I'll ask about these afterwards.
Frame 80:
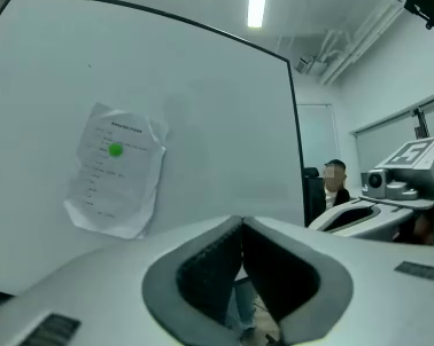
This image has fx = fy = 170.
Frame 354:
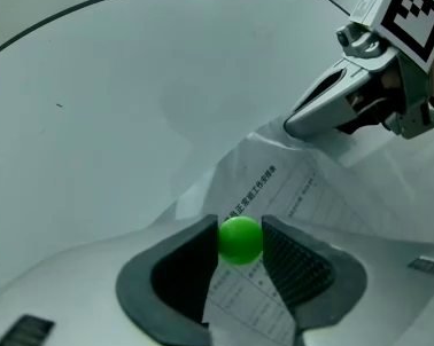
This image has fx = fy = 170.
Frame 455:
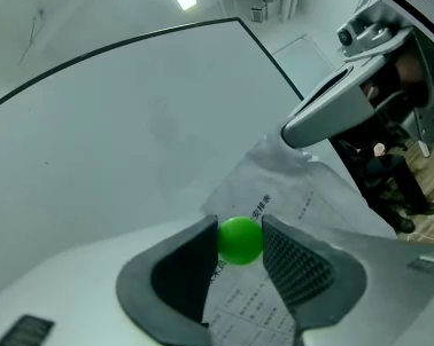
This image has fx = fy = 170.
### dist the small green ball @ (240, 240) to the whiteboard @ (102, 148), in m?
0.4 m

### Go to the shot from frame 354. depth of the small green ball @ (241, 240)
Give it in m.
0.1 m

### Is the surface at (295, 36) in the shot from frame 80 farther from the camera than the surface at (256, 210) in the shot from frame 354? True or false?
True

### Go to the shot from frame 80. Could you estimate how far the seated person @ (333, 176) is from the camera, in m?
1.4 m

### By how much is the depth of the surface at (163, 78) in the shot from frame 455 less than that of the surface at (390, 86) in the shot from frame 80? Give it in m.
1.2 m

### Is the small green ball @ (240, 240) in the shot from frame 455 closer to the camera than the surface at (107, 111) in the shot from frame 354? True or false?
True

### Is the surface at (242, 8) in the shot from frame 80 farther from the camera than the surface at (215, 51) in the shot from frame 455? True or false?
True

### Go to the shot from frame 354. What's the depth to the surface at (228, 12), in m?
0.2 m

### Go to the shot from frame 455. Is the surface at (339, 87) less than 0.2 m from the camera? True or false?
True

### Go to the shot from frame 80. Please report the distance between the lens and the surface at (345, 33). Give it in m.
1.6 m

